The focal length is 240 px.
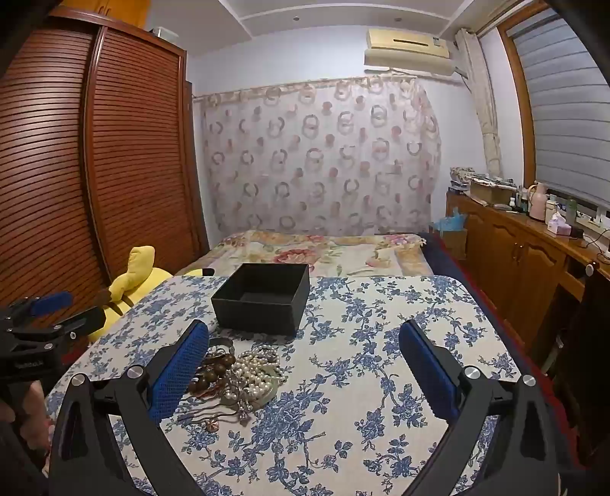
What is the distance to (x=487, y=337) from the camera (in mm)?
254

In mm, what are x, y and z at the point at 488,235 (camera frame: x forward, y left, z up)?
(1281, -1313, 156)

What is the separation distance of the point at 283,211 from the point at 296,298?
1996 mm

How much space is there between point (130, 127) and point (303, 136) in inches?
60.96

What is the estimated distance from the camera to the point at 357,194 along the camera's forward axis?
82.79 inches

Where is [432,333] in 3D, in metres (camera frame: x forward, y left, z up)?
(0.293, -0.187, -0.110)

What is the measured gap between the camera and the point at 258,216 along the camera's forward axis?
2.31 m

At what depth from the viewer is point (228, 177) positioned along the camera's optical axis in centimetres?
219.6

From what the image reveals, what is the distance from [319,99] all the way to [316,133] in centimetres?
34.1

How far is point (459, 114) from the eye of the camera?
1607 mm

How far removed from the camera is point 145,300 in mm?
439

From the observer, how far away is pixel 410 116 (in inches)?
67.55

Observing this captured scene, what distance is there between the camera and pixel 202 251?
1516 millimetres

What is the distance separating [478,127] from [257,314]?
103.25 inches

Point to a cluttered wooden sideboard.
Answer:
[534,252]

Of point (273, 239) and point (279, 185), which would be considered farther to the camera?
point (279, 185)

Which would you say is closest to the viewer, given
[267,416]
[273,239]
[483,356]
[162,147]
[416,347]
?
[416,347]

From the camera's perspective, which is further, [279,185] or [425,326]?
[279,185]
